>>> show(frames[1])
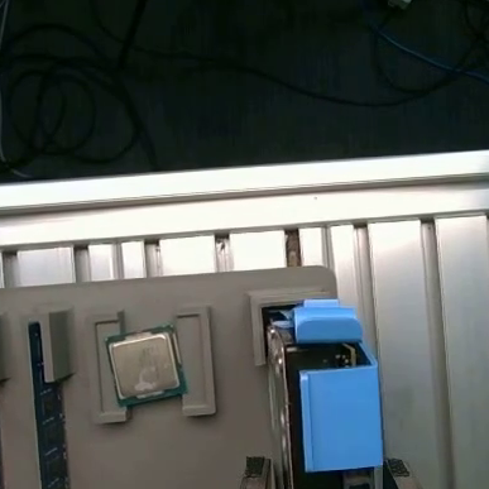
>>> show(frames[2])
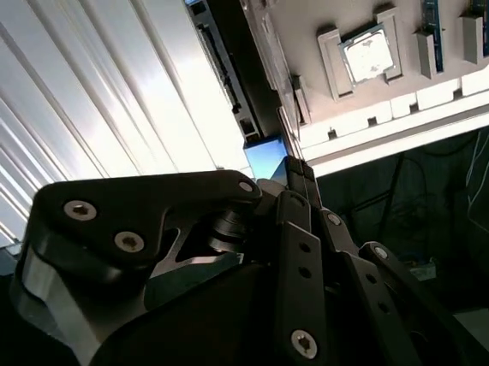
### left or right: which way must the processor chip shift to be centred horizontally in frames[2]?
left

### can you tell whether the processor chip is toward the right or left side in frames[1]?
left

